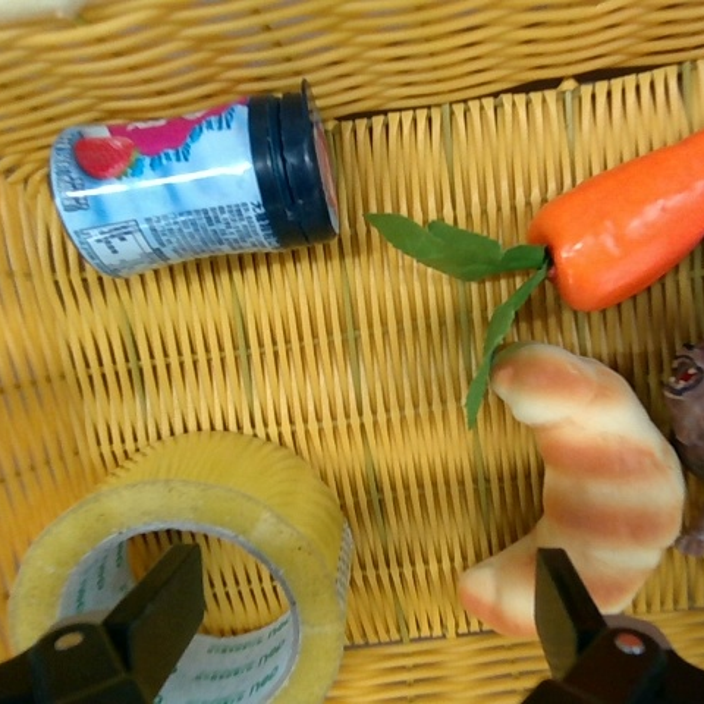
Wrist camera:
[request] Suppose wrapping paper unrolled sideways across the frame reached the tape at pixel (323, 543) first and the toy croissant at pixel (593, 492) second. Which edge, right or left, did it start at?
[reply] left
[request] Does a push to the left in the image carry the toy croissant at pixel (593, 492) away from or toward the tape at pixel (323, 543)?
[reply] toward
